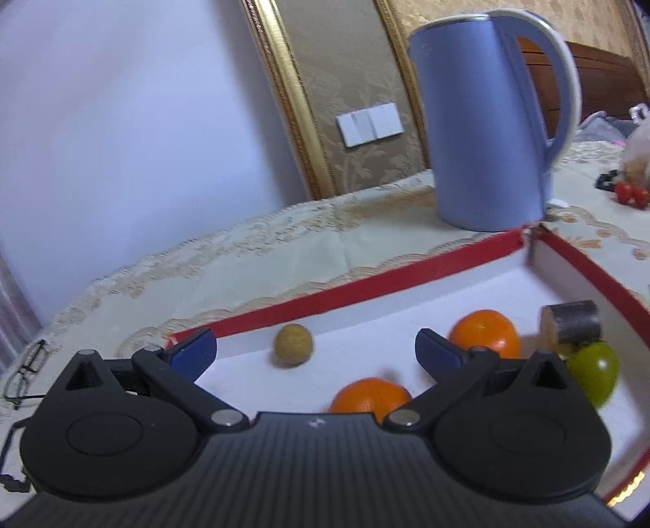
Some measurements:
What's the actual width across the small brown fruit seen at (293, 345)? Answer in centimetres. 2.7
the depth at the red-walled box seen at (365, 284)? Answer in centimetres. 21.9
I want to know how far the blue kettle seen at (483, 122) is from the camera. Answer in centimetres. 23.8
